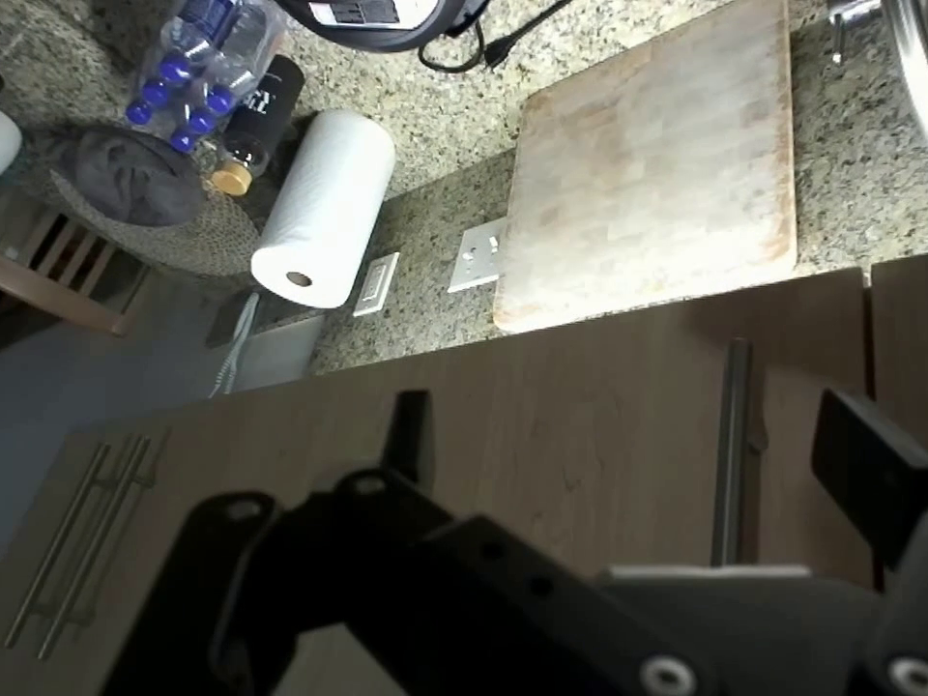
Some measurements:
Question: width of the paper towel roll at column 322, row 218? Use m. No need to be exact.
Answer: Probably around 0.15 m.

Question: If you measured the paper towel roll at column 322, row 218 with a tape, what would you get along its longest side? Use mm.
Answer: Looks like 324 mm.

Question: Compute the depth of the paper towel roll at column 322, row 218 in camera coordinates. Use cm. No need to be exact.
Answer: Estimated at 108 cm.

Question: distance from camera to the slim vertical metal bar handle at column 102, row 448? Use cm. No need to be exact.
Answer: That's 75 cm.

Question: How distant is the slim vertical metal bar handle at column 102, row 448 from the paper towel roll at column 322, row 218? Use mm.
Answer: The distance is about 474 mm.

